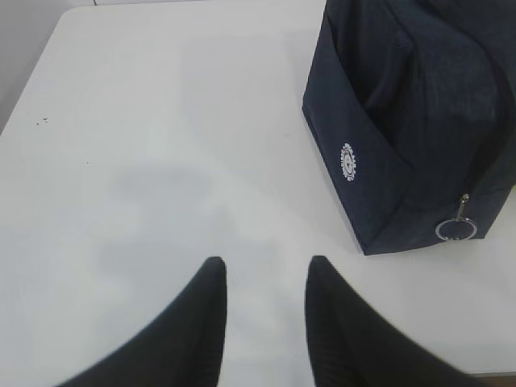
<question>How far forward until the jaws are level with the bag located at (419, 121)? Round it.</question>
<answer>6 inches</answer>
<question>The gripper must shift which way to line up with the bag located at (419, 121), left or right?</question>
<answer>right</answer>
